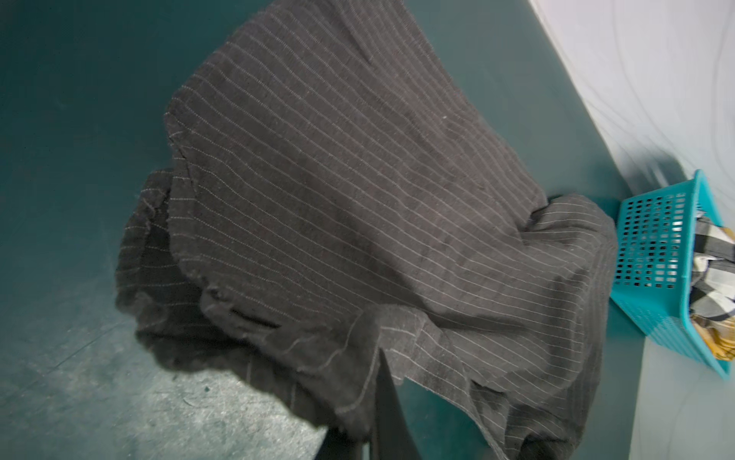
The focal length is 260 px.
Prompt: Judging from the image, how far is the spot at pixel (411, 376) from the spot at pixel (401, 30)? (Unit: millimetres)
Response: 315

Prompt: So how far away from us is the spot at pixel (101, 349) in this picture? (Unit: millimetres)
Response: 150

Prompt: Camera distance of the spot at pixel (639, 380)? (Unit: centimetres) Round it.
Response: 56

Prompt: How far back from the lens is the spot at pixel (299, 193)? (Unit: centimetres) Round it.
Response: 21

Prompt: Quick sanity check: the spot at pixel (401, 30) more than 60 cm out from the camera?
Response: No

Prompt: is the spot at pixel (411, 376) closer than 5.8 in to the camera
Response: No

